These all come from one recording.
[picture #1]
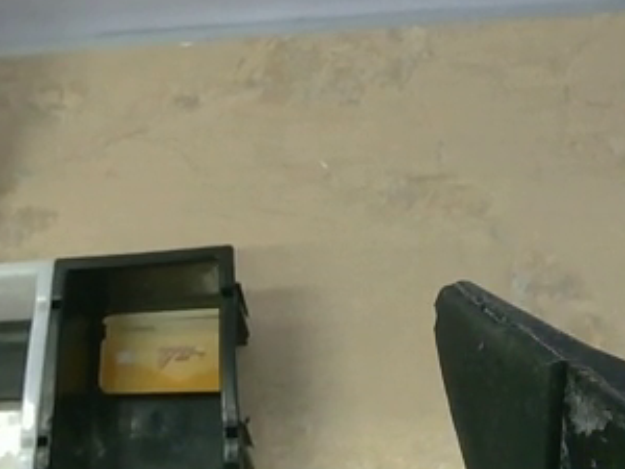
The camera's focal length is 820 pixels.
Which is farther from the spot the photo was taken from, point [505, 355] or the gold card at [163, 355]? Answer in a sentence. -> Comparing point [505, 355] with the gold card at [163, 355], the object at greater depth is the gold card at [163, 355].
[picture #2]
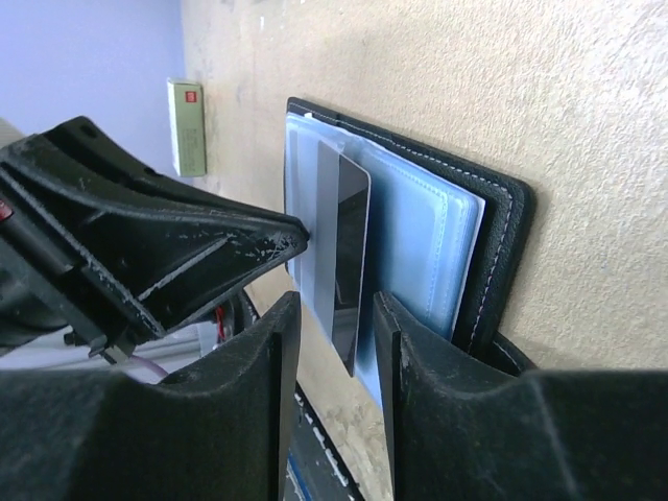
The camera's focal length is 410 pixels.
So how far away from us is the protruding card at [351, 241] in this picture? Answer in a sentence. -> As far as I can tell, the protruding card at [351, 241] is 15.2 centimetres from the camera.
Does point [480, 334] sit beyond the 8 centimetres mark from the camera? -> yes
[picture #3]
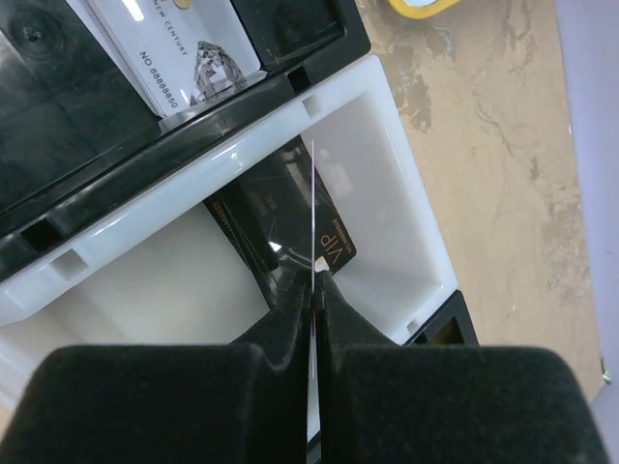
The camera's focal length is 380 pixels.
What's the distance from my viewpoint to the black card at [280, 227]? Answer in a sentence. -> Looking through the camera, the black card at [280, 227] is about 20.4 centimetres away.
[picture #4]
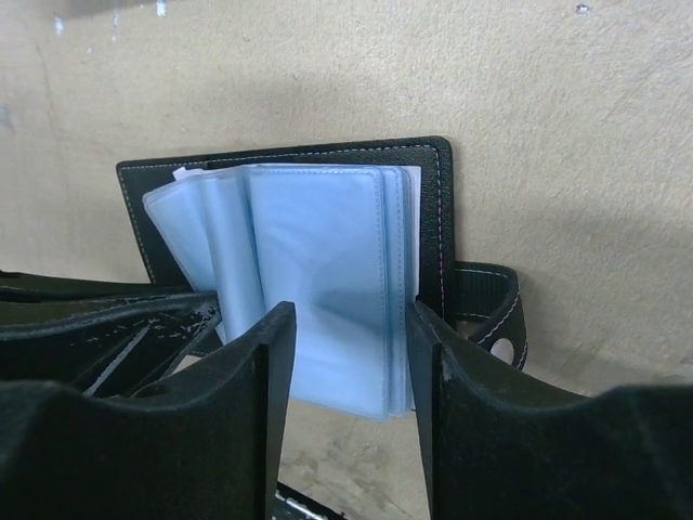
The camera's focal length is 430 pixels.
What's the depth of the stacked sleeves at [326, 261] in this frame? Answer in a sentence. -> In camera coordinates, the stacked sleeves at [326, 261] have a depth of 15.3 centimetres.
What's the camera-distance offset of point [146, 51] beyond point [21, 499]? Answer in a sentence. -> Measured from the camera, point [146, 51] sits behind point [21, 499] by 14.5 centimetres.
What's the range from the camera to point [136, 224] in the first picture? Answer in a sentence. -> In camera coordinates, point [136, 224] in the first picture has a depth of 63.2 centimetres.
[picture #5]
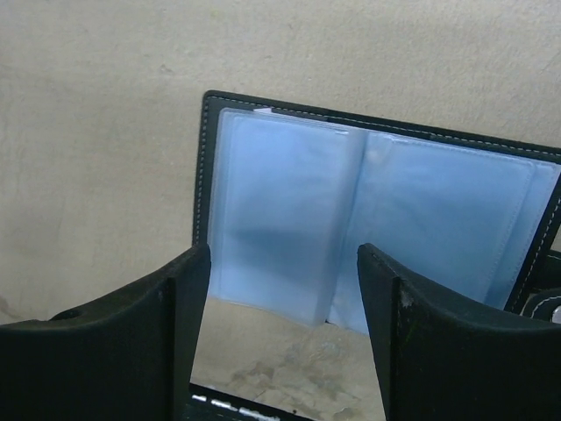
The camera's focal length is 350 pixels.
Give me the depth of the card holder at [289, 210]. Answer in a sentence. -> In camera coordinates, the card holder at [289, 210] has a depth of 15.4 centimetres.
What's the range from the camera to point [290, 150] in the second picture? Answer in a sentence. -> The z-distance from the camera to point [290, 150] in the second picture is 20.6 centimetres.
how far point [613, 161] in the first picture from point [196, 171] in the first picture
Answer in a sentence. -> From point [613, 161] in the first picture to point [196, 171] in the first picture it is 31.6 centimetres.
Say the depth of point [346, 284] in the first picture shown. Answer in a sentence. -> Relative to the camera, point [346, 284] in the first picture shown sits at a depth of 59.8 centimetres.
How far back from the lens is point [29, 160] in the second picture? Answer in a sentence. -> Seen from the camera, point [29, 160] in the second picture lies at a depth of 15.4 centimetres.
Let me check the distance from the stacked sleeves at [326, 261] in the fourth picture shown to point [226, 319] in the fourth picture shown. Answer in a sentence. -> In the real scene, the stacked sleeves at [326, 261] in the fourth picture shown and point [226, 319] in the fourth picture shown are separated by 5.4 centimetres, point to point.
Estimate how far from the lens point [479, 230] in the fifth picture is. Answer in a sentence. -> Point [479, 230] in the fifth picture lies at roughly 13.8 centimetres from the camera.
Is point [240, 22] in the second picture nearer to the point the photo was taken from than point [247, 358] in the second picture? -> no
